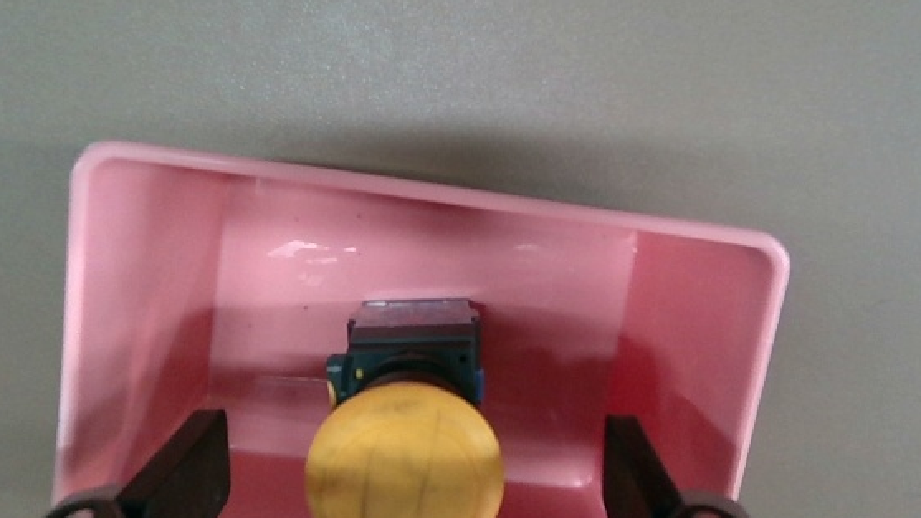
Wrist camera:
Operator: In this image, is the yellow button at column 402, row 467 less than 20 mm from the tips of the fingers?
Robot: no
